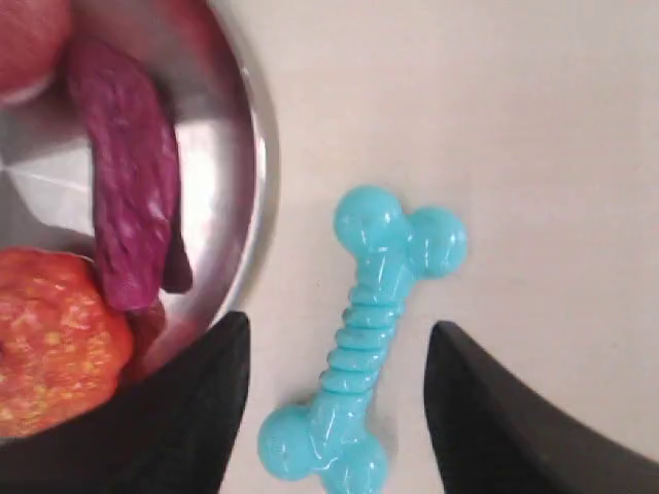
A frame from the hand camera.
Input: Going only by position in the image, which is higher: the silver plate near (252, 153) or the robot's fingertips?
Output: the silver plate near (252, 153)
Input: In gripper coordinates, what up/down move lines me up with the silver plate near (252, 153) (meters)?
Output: up by 0.021 meters
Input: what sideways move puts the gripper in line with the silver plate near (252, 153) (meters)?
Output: left by 0.036 meters
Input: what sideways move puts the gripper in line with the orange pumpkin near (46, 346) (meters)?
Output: left by 0.112 meters
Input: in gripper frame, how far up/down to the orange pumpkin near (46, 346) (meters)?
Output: down by 0.042 meters
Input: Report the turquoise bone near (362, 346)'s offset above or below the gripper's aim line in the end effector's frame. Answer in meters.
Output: down by 0.056 meters
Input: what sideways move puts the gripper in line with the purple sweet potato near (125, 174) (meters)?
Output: left by 0.087 meters
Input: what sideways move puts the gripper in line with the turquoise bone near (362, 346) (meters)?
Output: right by 0.015 meters
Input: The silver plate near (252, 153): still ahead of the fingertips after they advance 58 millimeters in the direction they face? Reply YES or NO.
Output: YES
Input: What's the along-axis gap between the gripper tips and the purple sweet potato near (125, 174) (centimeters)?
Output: 11.2 centimeters
